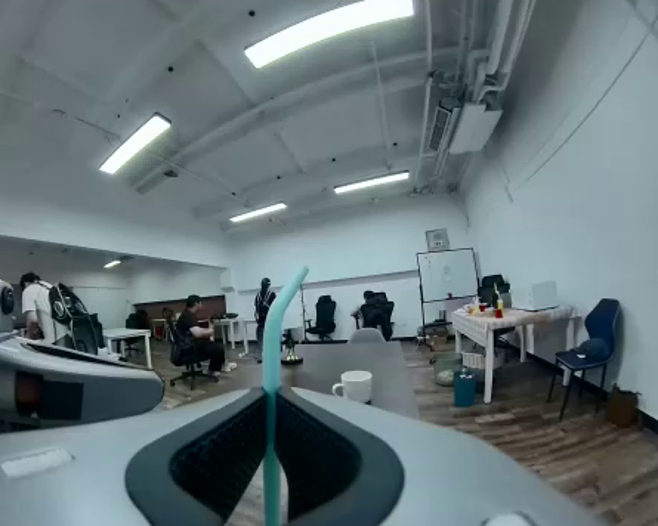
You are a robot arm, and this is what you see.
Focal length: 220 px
Question: How far is the straw @ (271, 411) away from the spot @ (354, 386)?
Answer: approx 64 centimeters

Question: Would you say the surface at (420, 277) lies more than 300 centimeters from where the camera is?
Answer: Yes

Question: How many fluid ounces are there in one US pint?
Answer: There are 16 US fluid ounces in one US pint.

Question: Depth-wise, the spot @ (354, 386) or the straw @ (271, 411): which comes first?
Answer: The straw, I think.

Question: Which of these is closer to the viewer: the surface at (361, 167) or the surface at (71, 235)?
Answer: The surface at (71, 235) is closer.

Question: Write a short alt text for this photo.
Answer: Wide-angle view of a workshop-like office with several people, desks, office chairs and a whiteboard, seen from a robot's gripper.

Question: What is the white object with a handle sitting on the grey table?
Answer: It is a white mug.

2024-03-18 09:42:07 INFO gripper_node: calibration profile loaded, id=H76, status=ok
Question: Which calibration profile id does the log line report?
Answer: The log line reports calibration profile id H76.

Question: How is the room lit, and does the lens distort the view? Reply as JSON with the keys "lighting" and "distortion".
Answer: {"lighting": "bright ceiling light panels", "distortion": "strong wide-angle curving"}

